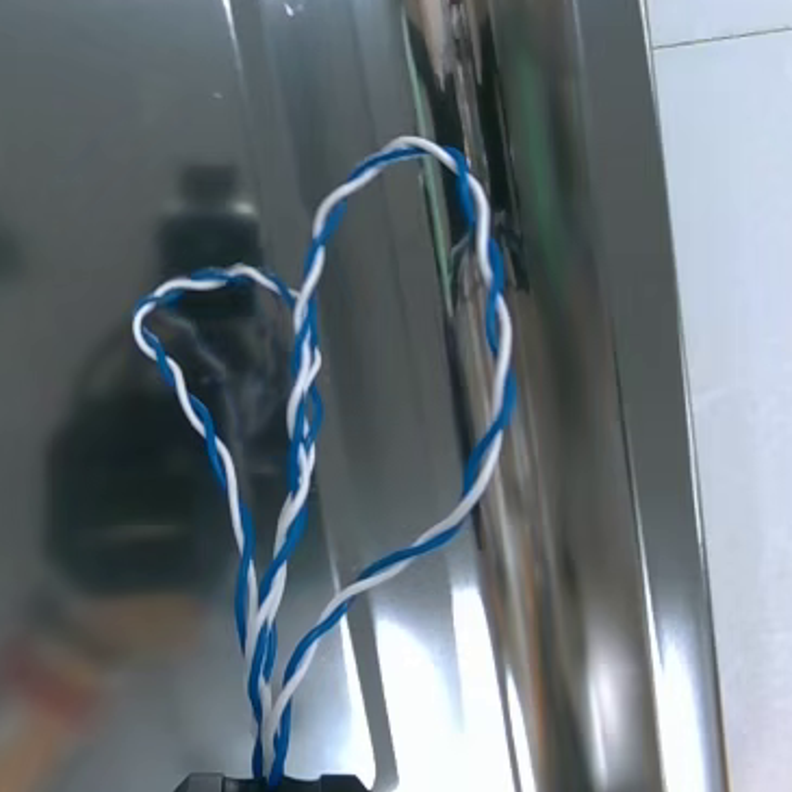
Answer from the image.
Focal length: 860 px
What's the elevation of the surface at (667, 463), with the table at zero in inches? 1.2
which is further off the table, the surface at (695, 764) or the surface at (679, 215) surface at (695, 764)
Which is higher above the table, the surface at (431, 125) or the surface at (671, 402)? surface at (671, 402)
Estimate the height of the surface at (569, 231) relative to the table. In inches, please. 0.9
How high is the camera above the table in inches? 6.1
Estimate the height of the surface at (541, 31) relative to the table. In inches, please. 0.8
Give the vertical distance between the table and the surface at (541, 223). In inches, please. 0.6
